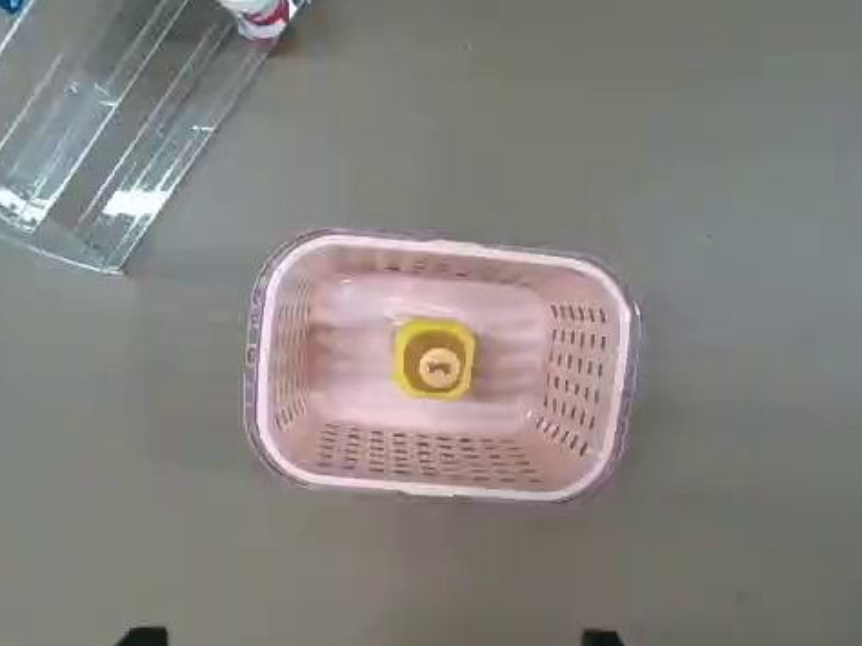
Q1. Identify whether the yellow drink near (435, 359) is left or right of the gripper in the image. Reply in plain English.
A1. To bring the tool in line with the yellow drink near (435, 359), nudge it right.

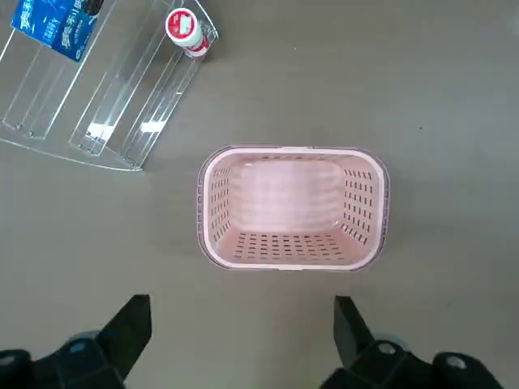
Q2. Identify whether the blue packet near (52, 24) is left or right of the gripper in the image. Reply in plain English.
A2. To bring the tool in line with the blue packet near (52, 24), nudge it left.

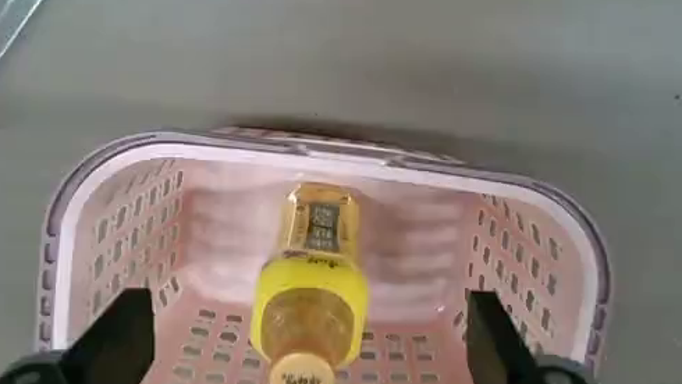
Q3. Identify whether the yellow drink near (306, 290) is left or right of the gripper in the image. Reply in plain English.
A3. To bring the tool in line with the yellow drink near (306, 290), nudge it left.

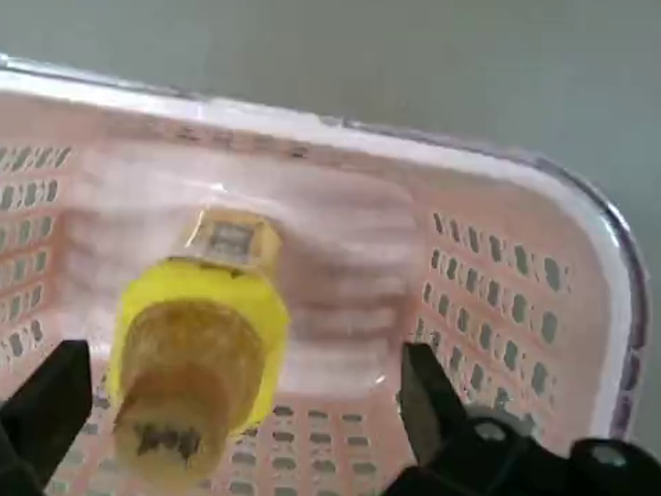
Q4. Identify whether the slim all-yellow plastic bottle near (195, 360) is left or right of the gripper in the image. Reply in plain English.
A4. To bring the tool in line with the slim all-yellow plastic bottle near (195, 360), nudge it left.

